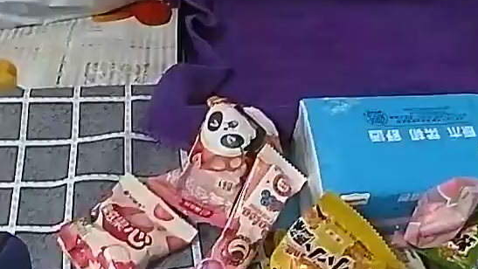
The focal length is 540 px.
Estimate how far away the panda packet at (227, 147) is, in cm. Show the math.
Physical span ≈ 8.7 cm
Edge pixels: (180, 211), (256, 109)
Span in pixels = √((256 − 180)² + (211 − 109)²) = 127 px
Distance from the camera = focal length × physical span ÷ span in pixels = 540 × 8.7 ÷ 127 = 37.0 cm
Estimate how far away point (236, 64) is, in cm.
47.9
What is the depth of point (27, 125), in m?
0.399
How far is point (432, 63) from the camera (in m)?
0.499
